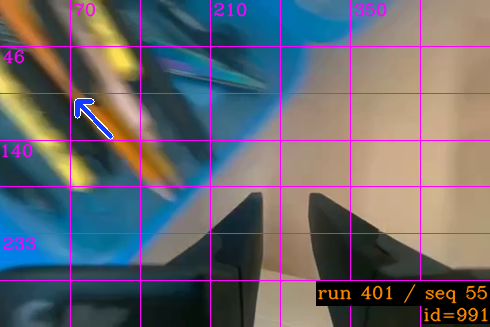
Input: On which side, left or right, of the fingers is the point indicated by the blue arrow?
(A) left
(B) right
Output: (A)
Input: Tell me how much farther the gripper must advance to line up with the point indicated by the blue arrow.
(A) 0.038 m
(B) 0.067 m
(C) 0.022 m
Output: (C)
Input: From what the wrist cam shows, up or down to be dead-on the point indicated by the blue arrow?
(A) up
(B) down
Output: (A)
